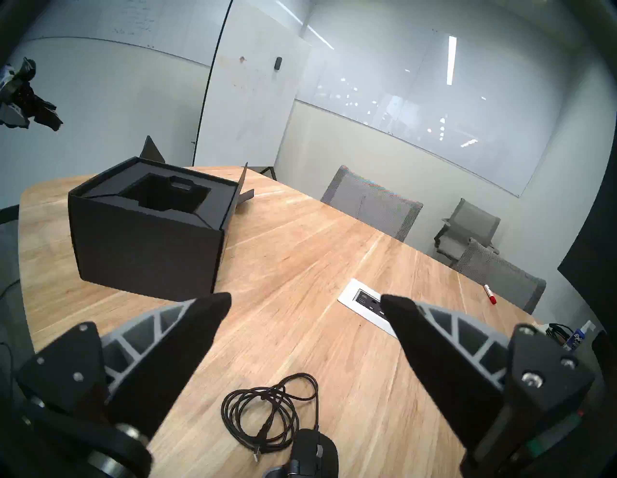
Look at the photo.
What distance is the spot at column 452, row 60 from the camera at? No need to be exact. 196 cm.
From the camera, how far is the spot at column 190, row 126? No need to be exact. Its depth is about 207 cm.
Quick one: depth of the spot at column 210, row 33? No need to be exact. 171 cm, roughly.
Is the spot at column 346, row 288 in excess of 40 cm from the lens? yes
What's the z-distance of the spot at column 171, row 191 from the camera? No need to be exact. Somewhere near 44 cm.
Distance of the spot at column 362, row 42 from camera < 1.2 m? no
